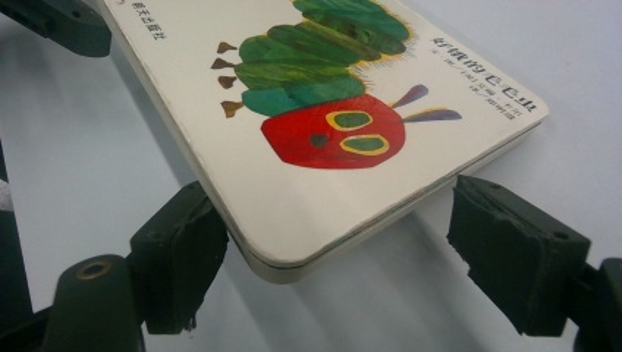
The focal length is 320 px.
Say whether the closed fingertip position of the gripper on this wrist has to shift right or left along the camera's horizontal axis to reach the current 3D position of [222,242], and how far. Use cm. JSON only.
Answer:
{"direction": "left", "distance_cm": 3.2}

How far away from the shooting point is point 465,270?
0.111 m

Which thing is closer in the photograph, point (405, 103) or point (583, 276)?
point (583, 276)

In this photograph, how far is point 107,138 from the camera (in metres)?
0.166

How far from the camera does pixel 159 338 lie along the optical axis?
0.327ft

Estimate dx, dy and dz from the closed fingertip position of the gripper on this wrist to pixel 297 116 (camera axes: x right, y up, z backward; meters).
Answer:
(-0.013, 0.025, 0.011)

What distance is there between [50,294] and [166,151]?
73 mm

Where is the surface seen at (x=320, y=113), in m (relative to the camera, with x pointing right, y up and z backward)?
(0.003, 0.020, -0.103)

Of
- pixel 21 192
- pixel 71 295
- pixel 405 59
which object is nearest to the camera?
pixel 71 295

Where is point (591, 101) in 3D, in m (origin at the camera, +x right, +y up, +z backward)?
(0.119, 0.031, -0.134)

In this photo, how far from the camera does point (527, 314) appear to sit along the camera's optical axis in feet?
0.211

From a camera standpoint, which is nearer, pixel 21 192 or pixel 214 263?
pixel 214 263

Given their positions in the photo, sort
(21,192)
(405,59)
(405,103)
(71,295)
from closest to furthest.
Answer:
(71,295) → (405,103) → (405,59) → (21,192)

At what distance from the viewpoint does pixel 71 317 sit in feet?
0.156

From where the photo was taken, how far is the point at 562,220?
114mm

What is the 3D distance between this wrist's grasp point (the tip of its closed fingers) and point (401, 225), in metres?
0.030

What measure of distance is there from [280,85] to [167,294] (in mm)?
75

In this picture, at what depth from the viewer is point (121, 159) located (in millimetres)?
157

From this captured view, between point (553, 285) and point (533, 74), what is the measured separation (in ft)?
0.394

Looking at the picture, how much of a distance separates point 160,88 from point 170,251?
66mm

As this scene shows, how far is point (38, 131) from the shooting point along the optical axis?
0.176m

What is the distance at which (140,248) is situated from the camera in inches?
2.42

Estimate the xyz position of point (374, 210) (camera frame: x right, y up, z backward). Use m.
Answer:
(0.017, -0.009, -0.084)

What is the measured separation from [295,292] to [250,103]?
68 mm

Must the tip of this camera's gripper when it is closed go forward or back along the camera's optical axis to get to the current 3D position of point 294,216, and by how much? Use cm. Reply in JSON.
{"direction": "back", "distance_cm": 3.0}

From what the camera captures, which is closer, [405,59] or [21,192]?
[405,59]

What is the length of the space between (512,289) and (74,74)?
244mm
